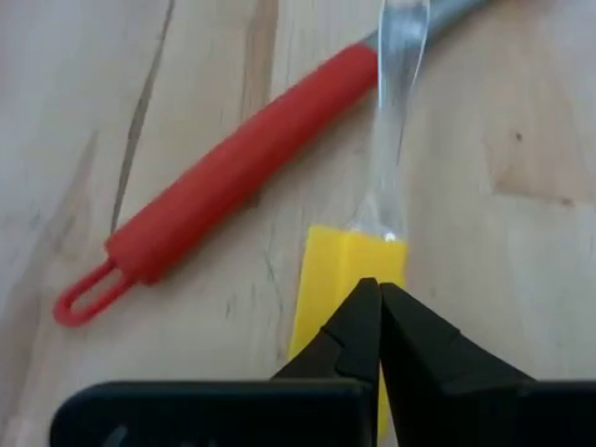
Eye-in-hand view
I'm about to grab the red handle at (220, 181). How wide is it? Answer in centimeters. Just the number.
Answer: 1.8
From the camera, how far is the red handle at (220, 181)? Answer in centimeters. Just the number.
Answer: 12.1
